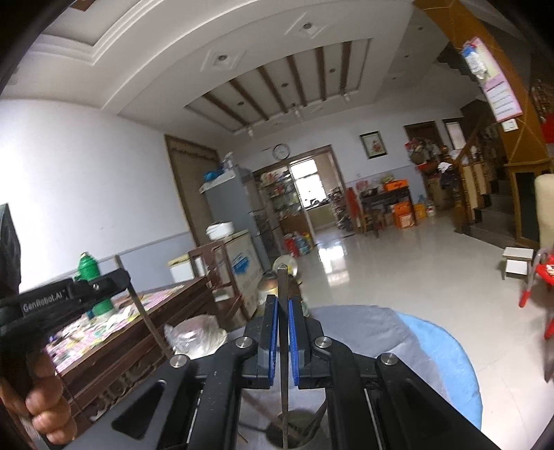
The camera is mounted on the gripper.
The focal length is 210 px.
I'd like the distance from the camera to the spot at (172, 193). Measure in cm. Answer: 240.2
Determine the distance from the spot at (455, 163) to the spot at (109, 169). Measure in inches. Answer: 155.0
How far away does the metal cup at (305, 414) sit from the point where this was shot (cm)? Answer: 24.3
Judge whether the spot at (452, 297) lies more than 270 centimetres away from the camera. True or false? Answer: False
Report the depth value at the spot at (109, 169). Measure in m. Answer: 1.464
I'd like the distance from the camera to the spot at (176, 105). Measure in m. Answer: 2.023
